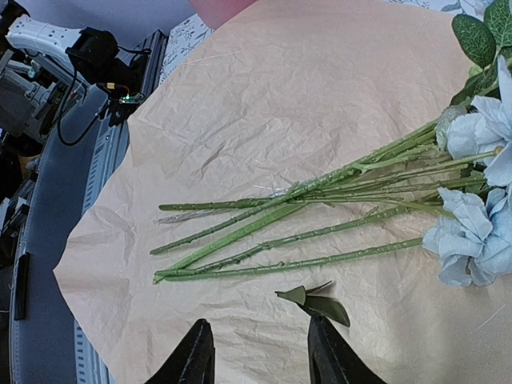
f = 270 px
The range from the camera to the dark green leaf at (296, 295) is 17.6 cm.
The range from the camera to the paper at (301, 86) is 26.2 cm.
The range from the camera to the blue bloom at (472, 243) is 11.3 cm.
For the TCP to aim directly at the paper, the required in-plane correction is 4.4 cm right and 7.2 cm up.
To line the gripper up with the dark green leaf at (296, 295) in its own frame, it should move 2.5 cm right and 5.2 cm down.
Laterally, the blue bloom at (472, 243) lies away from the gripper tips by 11.4 cm right.
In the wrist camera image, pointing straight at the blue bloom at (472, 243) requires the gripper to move up.
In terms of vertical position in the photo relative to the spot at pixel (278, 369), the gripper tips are further up.
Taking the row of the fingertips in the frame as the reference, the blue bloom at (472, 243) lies above it.
